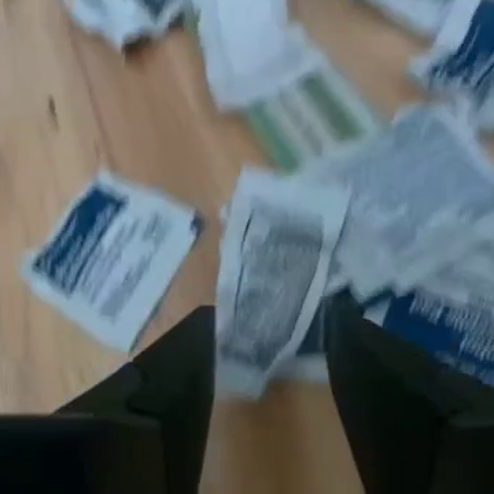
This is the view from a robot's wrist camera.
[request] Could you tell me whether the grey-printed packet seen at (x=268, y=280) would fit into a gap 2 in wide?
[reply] Yes.
